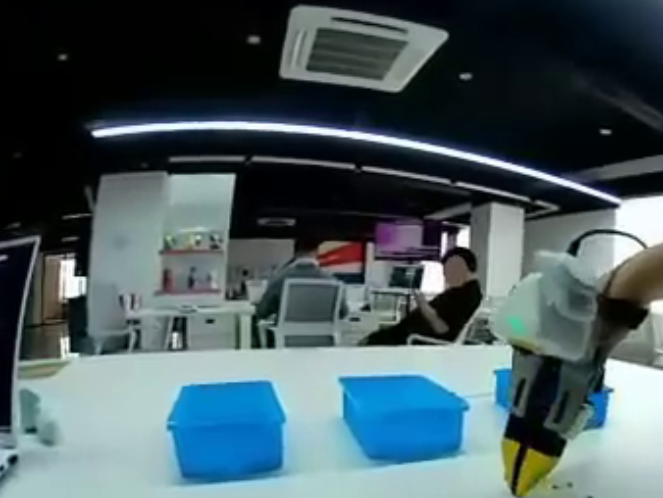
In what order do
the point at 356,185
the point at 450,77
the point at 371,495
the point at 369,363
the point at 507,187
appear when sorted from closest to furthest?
the point at 371,495 < the point at 369,363 < the point at 450,77 < the point at 507,187 < the point at 356,185

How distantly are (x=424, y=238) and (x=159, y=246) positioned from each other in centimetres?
267.3

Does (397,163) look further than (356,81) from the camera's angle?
Yes

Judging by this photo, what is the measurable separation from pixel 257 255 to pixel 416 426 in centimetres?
490.3

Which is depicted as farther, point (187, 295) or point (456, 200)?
point (456, 200)

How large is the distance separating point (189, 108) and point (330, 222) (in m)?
2.47

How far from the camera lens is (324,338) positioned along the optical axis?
2925 millimetres

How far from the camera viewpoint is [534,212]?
544.9cm

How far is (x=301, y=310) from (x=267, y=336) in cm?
37.8

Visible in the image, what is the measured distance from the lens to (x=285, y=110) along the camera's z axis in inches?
146.35

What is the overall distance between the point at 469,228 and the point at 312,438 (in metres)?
5.27

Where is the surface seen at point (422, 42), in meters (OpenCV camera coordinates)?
(0.438, -1.328, 2.344)

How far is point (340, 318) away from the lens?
298.0 centimetres

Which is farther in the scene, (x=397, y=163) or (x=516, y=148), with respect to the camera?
(x=397, y=163)

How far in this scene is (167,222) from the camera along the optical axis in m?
4.18

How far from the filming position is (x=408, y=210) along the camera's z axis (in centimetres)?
553.5

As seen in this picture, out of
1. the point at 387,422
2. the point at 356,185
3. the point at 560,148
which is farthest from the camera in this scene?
the point at 356,185

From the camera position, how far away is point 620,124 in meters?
2.93

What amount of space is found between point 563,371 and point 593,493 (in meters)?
0.13

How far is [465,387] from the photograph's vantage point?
0.69 meters

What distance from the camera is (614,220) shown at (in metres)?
4.45

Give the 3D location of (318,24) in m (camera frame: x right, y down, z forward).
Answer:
(-0.199, -1.369, 2.267)

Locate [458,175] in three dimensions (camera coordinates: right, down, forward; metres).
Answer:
(1.475, -0.934, 4.848)
